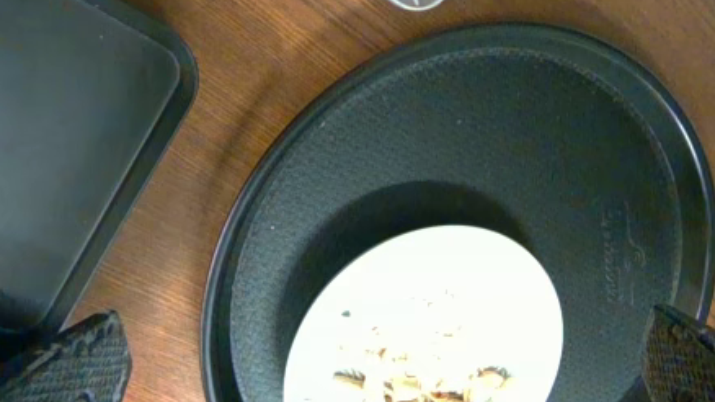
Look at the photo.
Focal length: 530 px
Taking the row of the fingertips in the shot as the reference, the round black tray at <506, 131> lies above it.
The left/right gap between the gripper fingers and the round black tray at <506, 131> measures 7.5 centimetres to the right.
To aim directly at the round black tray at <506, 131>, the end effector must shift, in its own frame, down.
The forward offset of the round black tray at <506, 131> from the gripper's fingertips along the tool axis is 23.9 centimetres.
